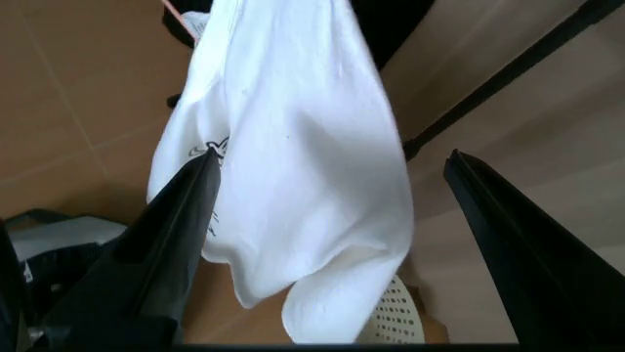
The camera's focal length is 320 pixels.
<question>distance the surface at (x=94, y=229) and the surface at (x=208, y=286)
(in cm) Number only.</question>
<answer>43.1</answer>
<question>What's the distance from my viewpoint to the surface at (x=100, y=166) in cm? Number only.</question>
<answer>108.3</answer>
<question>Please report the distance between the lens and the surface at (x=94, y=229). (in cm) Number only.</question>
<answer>88.9</answer>
